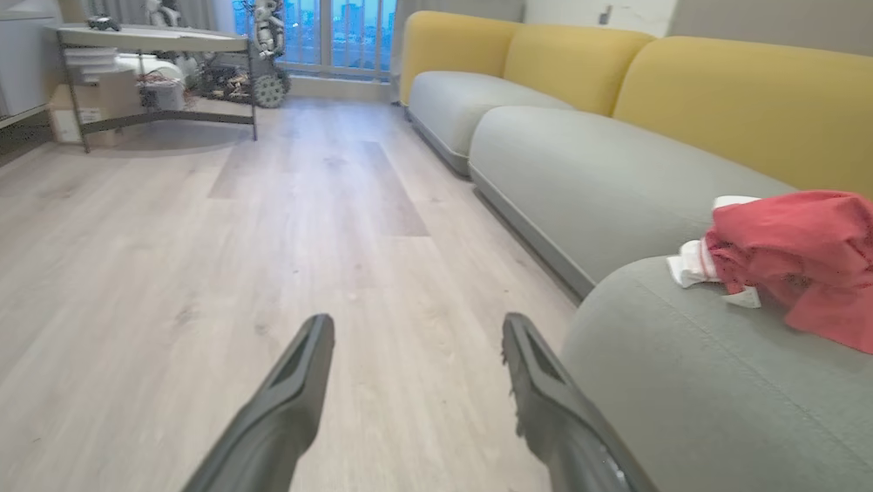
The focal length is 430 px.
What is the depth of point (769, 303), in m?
0.473
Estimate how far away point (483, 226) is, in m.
1.505
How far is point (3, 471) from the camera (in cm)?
57.5
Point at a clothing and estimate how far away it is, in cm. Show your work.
Pixel: (816, 258)
Edge pixels: (805, 331), (852, 193)
Size in the image = sqrt((852 - 805)^2 + (331 - 193)^2) = 146 px
Real size ≈ 14.6 cm
Depth = focal length * real size / size in the image = 430 * 14.6 / 146 = 43.0 cm
